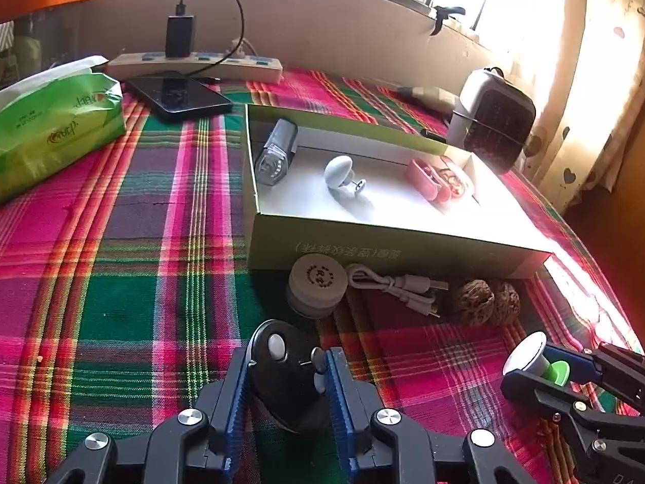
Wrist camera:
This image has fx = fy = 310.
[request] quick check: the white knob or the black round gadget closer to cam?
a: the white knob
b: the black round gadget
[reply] b
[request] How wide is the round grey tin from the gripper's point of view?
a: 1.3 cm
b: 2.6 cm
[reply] b
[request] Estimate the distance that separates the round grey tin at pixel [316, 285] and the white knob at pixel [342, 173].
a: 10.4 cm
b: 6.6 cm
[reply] a
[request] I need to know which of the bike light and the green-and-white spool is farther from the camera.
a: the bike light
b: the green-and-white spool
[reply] a
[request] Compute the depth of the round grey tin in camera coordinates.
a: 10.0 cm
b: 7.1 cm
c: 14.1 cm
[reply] c
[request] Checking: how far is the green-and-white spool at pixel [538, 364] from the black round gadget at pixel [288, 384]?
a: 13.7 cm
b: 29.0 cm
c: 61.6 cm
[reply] a
